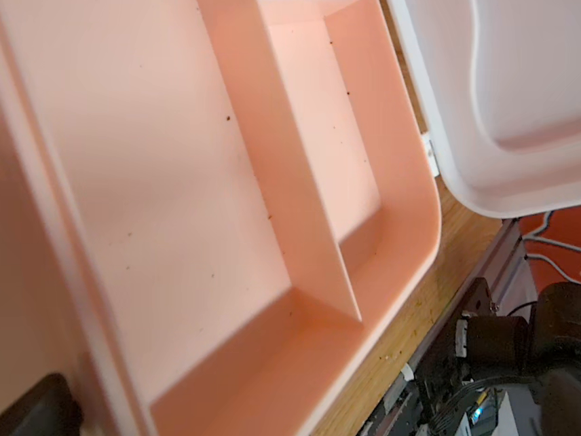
1. Along the viewing direction, how far away is the peach tray at (111, 60)? No need to be exact.
123 mm
2. Check whether the distance from the camera to the spot at pixel (387, 365) is below 850 mm.
Yes
3. What's the camera depth reading for the spot at pixel (76, 321)? No need to be exact.
90 mm
